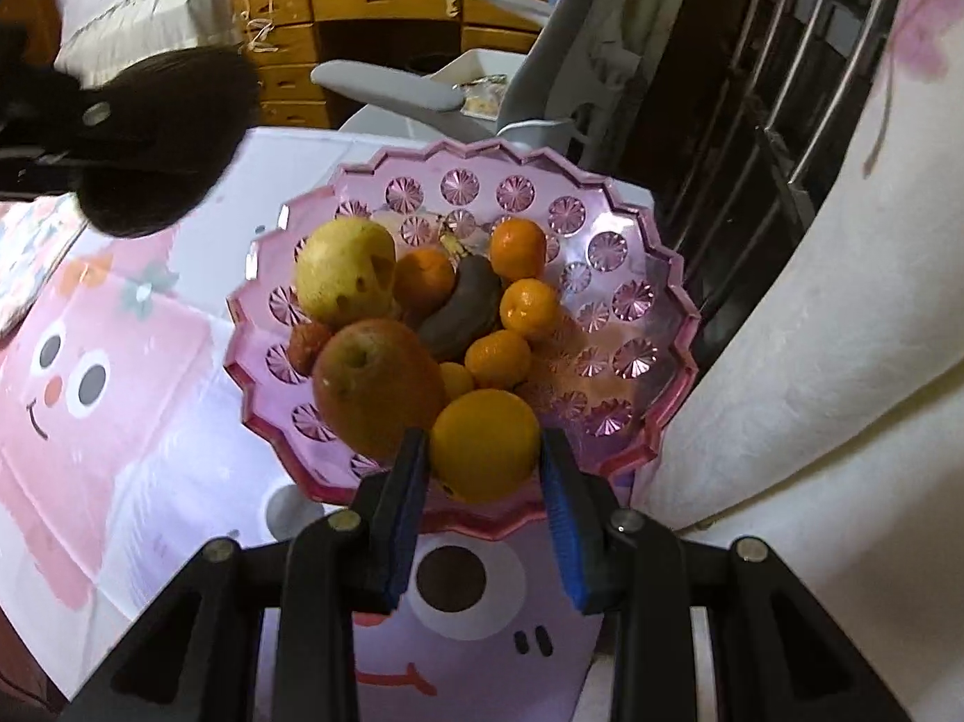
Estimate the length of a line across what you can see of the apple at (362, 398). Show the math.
True size ~ 5.9 cm
Endpoints: (328, 427), (424, 346)
Size in the image = sqrt((424 - 328)**2 + (427 - 346)**2) = 126 px
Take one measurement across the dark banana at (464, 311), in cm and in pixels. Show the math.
True size ~ 3.6 cm
Endpoints: (447, 300), (492, 329)
Size in the image = sqrt((492 - 447)**2 + (329 - 300)**2) = 54 px
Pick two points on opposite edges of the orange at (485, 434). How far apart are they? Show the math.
True size ~ 3.5 cm
Endpoints: (485, 389), (485, 503)
Size in the image = 503 - 389 = 114 px
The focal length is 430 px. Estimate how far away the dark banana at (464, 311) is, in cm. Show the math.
Depth = focal length * true size / size in the image = 430 * 3.6 / 54 = 28.7 cm
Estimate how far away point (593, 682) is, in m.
0.178
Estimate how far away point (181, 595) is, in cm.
4.7
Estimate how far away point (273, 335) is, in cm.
22.6
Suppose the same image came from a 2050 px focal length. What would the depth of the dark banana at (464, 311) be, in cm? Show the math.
Depth = focal length * true size / size in the image = 2050 * 3.6 / 54 = 136.7 cm
